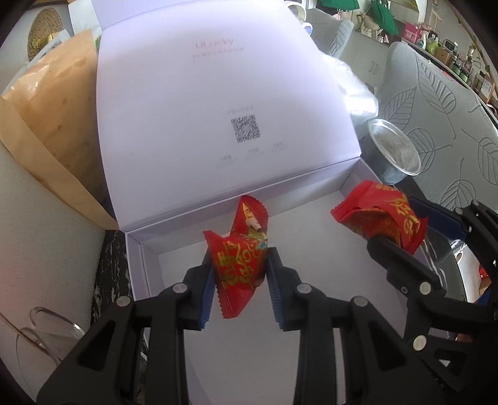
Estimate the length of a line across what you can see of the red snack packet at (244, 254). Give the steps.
Physical span ~ 3.0 cm
Endpoints: (212, 262), (266, 250)
Span in the image = sqrt((266 - 212)**2 + (262 - 250)**2) = 55 px
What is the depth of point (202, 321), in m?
0.066
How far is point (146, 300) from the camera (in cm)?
6.9
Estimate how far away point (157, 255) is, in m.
0.162
